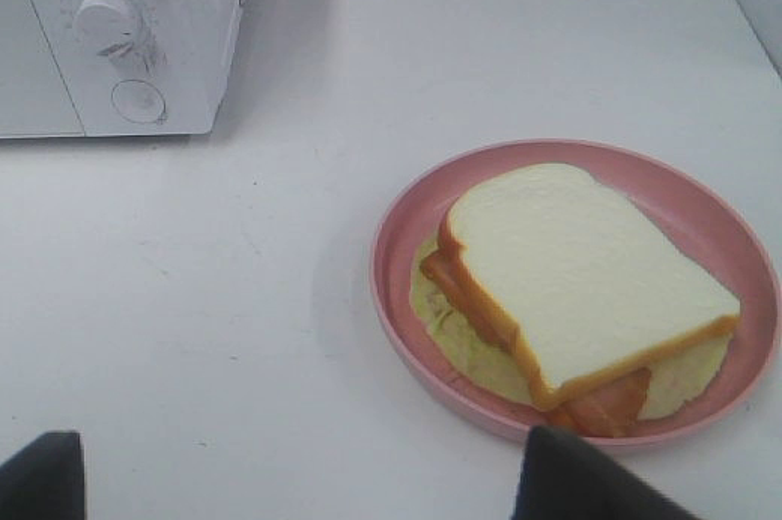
Input: How far off is the round pink plate at (686, 211) from whoever took this picture?
Output: 440 millimeters
Input: How far to the side of the end effector does the round button at (136, 98) lie?
Output: 102 millimeters to the left
Input: From the hand camera, give the round button at (136, 98)'s vertical offset from the gripper centerline.
Output: 12 millimeters up
Input: What's the spacing between the jaw tips and the sandwich at (552, 293)?
Output: 280 millimeters
Input: Tell me whether the round pink plate at (686, 211) is left or right of the end effector.
Output: right
Input: Report the distance the round button at (136, 98) lies ahead of the fingertips along the gripper's heading.
Output: 422 millimeters
